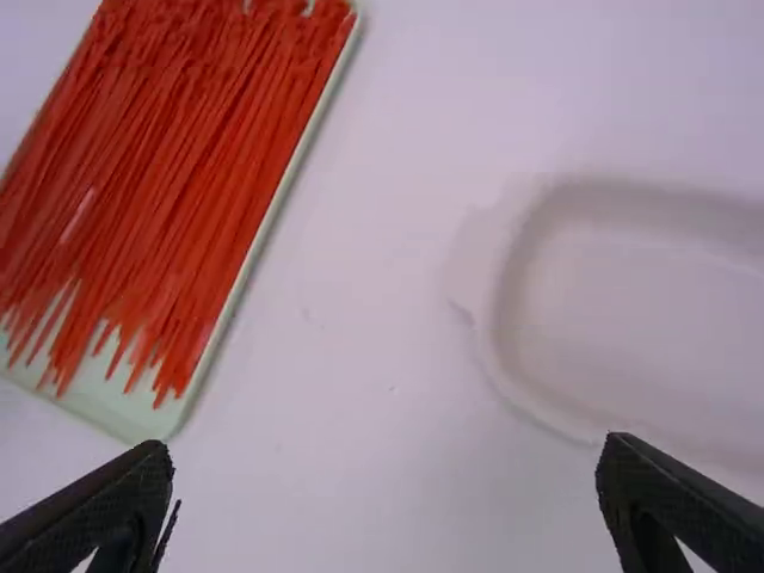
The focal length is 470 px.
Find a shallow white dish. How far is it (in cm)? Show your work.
Position in the image: (645, 322)
Opposite edges: (588, 442), (642, 181)
Span in pixels = √((642 - 588)² + (442 - 181)²) = 267 px
Real span ≈ 14.1 cm
Depth = focal length × real span / span in pixels = 470 × 14.1 / 267 = 24.8 cm
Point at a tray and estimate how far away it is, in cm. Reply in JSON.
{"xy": [121, 412], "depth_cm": 32.2}
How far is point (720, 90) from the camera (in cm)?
29.3
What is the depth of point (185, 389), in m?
0.312
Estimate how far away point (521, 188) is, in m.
0.304
